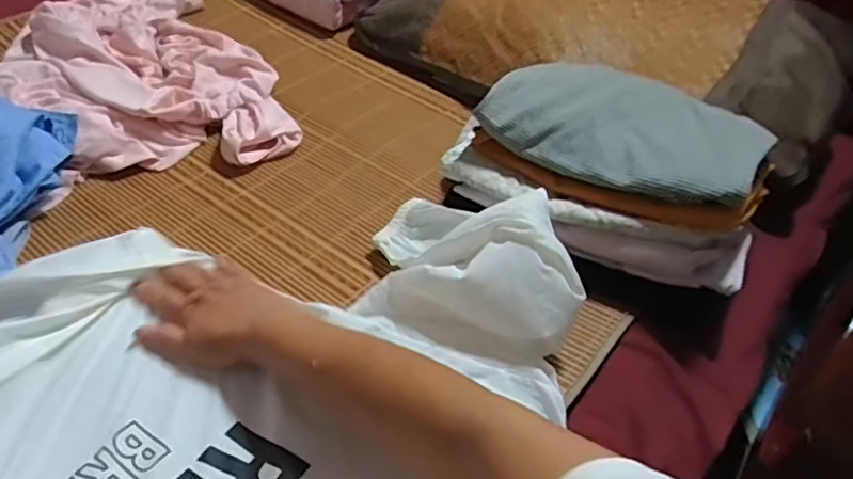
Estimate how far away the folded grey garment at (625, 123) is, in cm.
59.8
